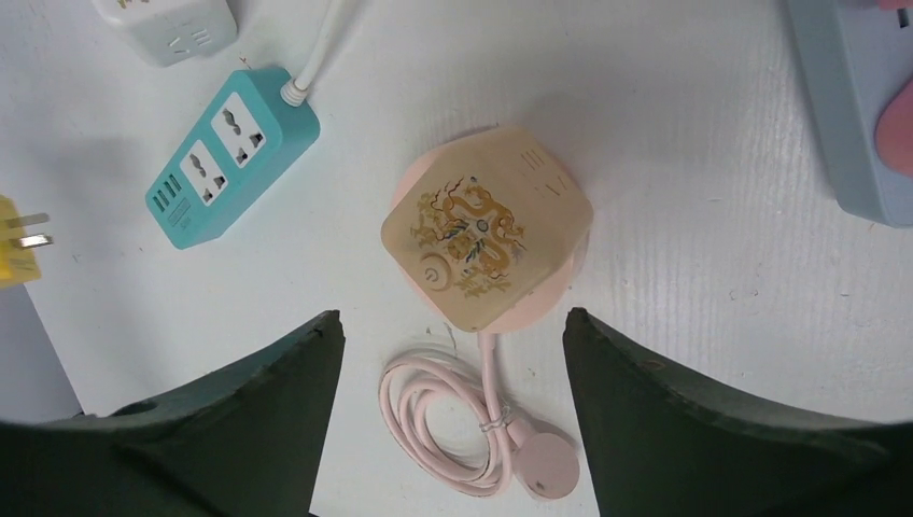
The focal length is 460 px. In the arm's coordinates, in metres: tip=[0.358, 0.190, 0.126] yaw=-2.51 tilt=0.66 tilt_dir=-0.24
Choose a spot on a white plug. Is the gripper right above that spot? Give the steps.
White plug: at (176, 29)
Spot straight below the gripper: (476, 288)
Error right in the picture ≈ -0.196 m
Error up in the picture ≈ 0.093 m
Picture right, in the arm's axes = (cos(yaw), sin(yaw)) = (cos(-2.51), sin(-2.51)) = (-0.807, -0.590)
Picture up, in the arm's axes = (-sin(yaw), cos(yaw)) = (0.590, -0.807)
Move = error right * picture right + error up * picture up = -0.196 * (-0.807, -0.590) + 0.093 * (0.590, -0.807) = (0.213, 0.041) m
New position = tip + move = (0.358, 0.190) + (0.213, 0.041) = (0.571, 0.231) m
Length of the move = sqrt(0.213^2 + 0.041^2) = 0.217 m
Lined up (within 0.02 m)? 0.217 >= 0.02, so no
